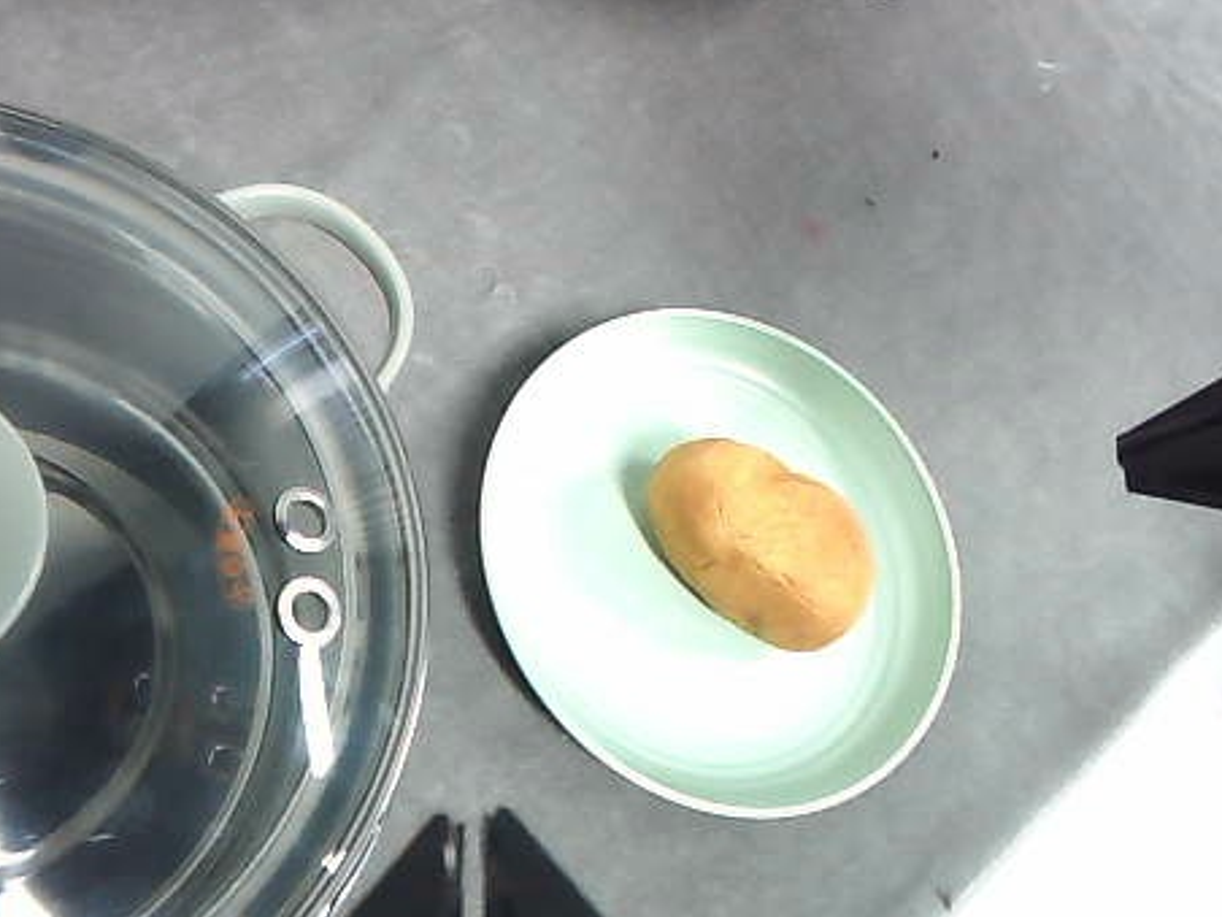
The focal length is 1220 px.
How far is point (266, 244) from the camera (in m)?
0.323
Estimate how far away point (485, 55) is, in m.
0.543
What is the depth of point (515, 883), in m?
0.108
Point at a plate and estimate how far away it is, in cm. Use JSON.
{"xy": [734, 726], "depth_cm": 47.9}
